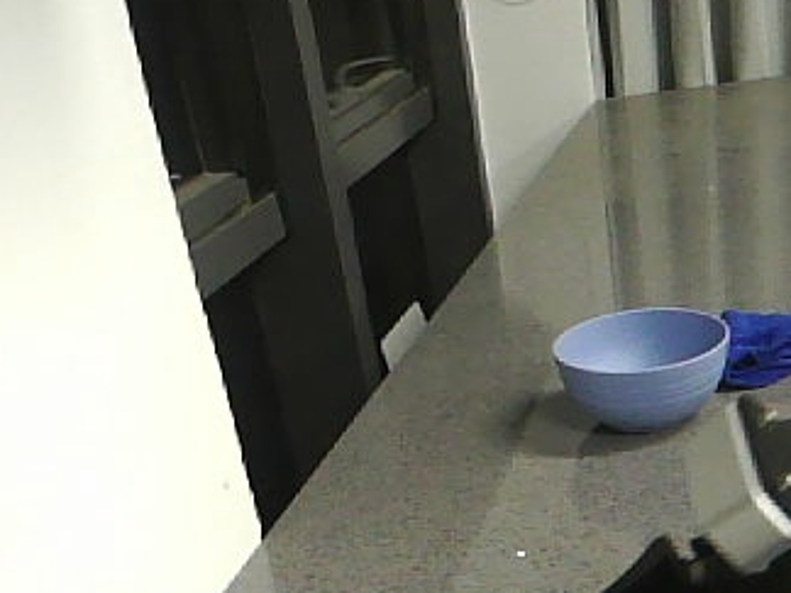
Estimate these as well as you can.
Is the blue bowl seen at (638, 389) over 6 cm across? Write 1 for yes and 0 for no.
1
State which way the blue bowl seen at (638, 389) must move sideways for it to be horizontally centred in the photo.
left
